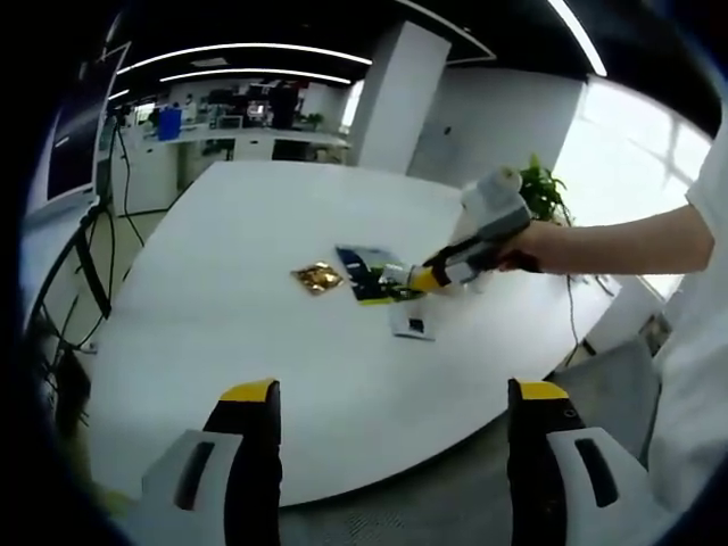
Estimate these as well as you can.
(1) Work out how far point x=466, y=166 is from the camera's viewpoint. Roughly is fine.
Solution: about 2.75 metres
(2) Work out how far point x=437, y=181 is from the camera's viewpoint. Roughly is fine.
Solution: about 3.20 metres
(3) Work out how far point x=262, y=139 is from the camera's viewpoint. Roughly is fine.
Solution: about 1.72 metres
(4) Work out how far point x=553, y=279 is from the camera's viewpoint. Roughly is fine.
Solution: about 0.66 metres
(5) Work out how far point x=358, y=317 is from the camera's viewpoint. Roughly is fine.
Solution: about 0.31 metres
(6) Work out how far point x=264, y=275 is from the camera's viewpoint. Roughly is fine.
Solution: about 0.32 metres
